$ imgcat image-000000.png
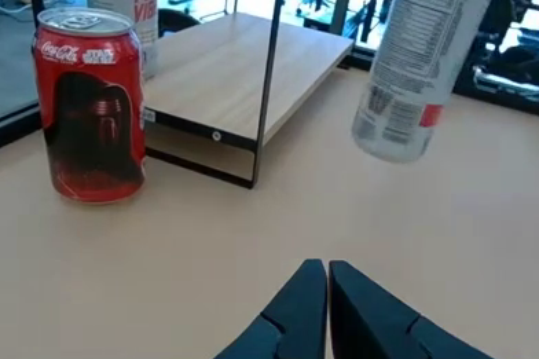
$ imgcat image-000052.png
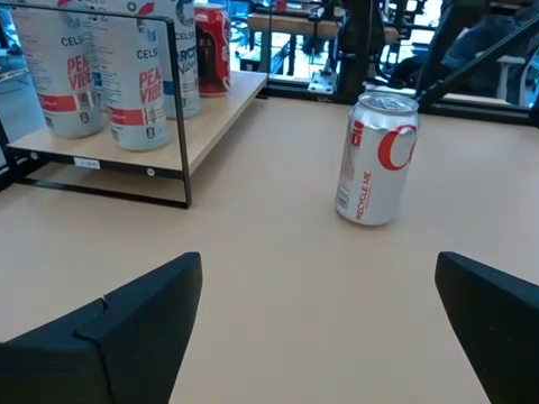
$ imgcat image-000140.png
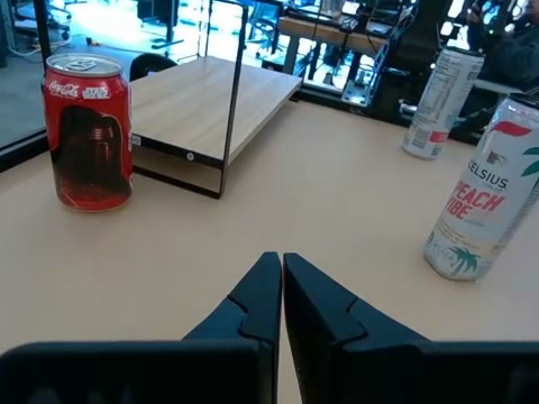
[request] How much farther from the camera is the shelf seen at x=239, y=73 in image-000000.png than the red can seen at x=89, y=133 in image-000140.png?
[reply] 7.9 inches
